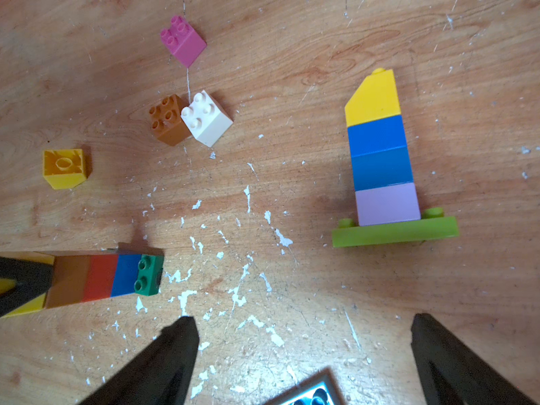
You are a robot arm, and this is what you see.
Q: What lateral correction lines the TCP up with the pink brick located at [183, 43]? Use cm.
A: 12.2 cm left
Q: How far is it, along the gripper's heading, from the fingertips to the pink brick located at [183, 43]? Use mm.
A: 203 mm
